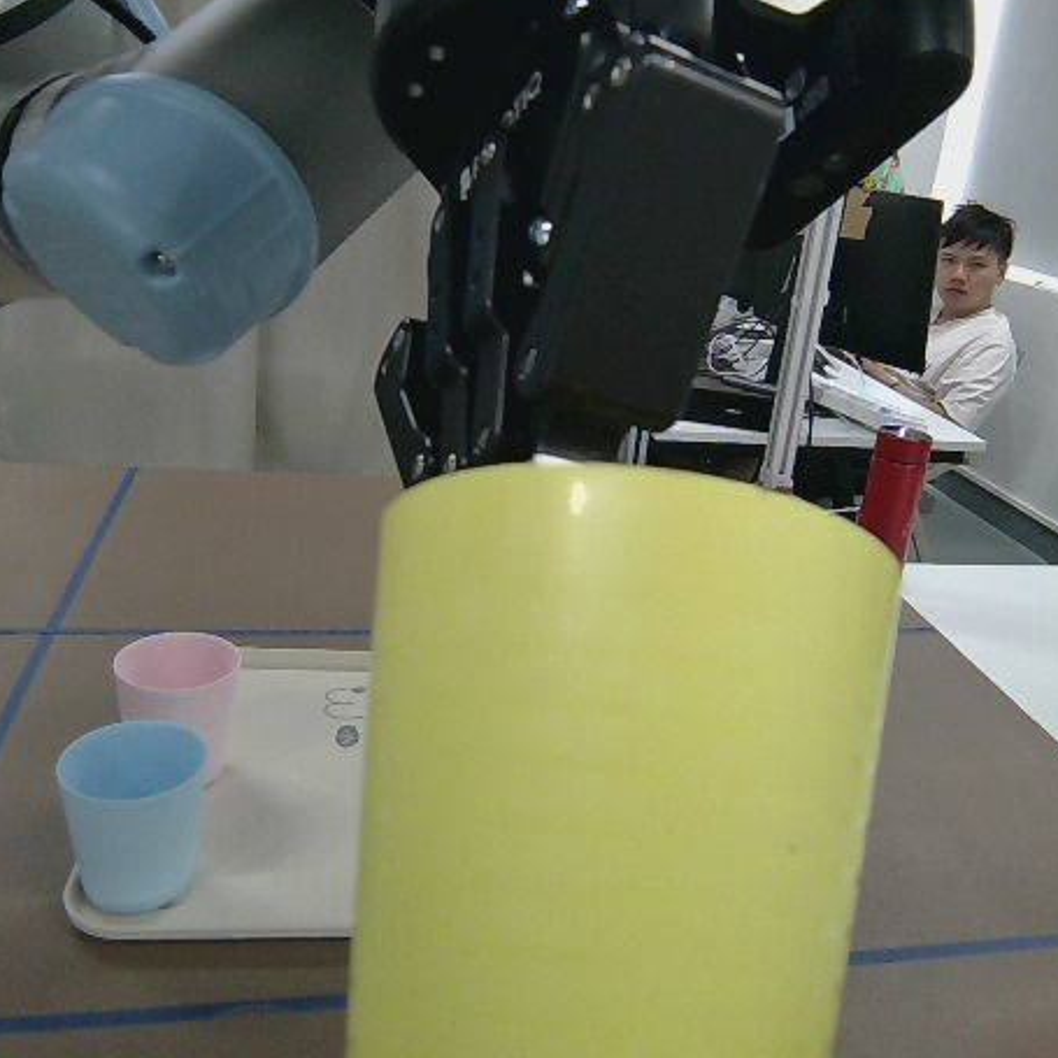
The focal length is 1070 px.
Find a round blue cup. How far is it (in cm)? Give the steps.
Pixel: (133, 773)
Endpoints: (131, 721), (131, 912)
Apparent span = 912 - 721 = 191 px
True span ~ 10.4 cm
Depth = focal length * true span / apparent span = 1070 * 10.4 / 191 = 58.3 cm
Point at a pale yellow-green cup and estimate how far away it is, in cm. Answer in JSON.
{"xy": [635, 661], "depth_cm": 14.9}
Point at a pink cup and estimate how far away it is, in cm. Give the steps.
Pixel: (175, 675)
Endpoints: (116, 694), (231, 711)
Apparent span = sqrt((231 - 116)**2 + (711 - 694)**2) = 116 px
True span ~ 7.2 cm
Depth = focal length * true span / apparent span = 1070 * 7.2 / 116 = 66.4 cm
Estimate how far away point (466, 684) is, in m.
0.155
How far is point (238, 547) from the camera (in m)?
1.059
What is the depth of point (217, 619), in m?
0.919
